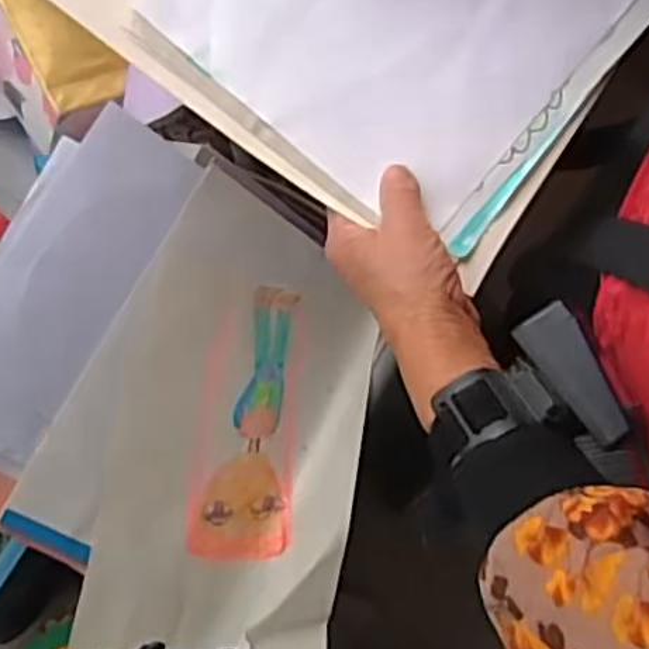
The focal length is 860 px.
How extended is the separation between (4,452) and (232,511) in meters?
0.181

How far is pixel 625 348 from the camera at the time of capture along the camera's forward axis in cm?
44.6

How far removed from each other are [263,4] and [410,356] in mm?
233

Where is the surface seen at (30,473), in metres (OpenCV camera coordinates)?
(-0.197, 0.097, 0.573)

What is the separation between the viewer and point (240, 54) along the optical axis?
1.638 ft

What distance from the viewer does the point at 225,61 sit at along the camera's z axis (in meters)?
0.497

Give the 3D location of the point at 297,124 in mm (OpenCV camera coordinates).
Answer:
(-16, -121, 501)

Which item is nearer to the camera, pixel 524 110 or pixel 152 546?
pixel 524 110

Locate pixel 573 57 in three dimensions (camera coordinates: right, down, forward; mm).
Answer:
(152, -166, 524)

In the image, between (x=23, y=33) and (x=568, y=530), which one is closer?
(x=568, y=530)

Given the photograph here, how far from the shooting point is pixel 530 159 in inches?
20.36

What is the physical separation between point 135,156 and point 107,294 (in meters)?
0.098

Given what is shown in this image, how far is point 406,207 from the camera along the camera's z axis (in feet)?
1.561

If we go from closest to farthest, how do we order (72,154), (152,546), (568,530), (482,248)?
(568,530)
(482,248)
(72,154)
(152,546)

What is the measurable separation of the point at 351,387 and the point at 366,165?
240 mm

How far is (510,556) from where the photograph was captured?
382 millimetres

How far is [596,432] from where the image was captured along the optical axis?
41.3 cm

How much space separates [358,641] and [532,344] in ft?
3.165

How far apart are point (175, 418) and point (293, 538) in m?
0.138

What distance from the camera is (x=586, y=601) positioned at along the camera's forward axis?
350mm

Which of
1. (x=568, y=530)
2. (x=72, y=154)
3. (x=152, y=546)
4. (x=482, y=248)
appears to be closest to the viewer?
(x=568, y=530)

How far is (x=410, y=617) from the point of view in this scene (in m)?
1.328

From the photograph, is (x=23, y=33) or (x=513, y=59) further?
(x=23, y=33)
